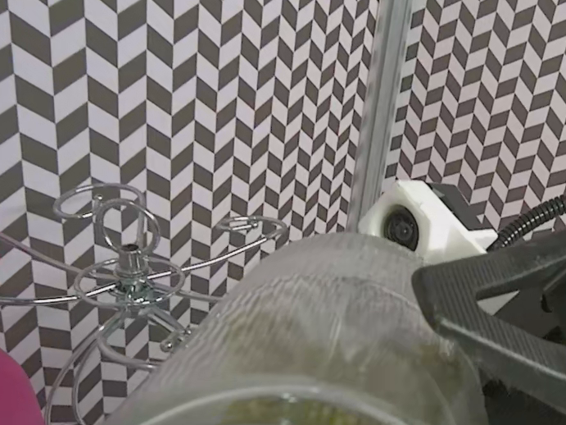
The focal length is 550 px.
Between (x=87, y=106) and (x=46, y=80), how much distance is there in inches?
1.32

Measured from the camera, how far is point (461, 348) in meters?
0.11

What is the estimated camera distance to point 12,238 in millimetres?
490

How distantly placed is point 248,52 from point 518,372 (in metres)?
0.51

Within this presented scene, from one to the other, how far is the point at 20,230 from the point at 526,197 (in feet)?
1.70

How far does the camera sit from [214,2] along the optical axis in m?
0.54

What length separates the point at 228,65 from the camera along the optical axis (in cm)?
57.5

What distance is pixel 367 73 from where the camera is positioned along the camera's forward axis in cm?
73.3

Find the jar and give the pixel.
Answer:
(307, 331)

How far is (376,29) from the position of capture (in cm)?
71.6

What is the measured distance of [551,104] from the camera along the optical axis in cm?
61.3

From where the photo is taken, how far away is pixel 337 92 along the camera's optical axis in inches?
27.65

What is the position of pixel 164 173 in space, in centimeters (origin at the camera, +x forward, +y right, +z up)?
(56.3, -9.8, 3.0)

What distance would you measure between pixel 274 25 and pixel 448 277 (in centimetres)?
51.0

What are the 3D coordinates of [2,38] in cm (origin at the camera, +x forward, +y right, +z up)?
(44.3, -16.9, 10.3)
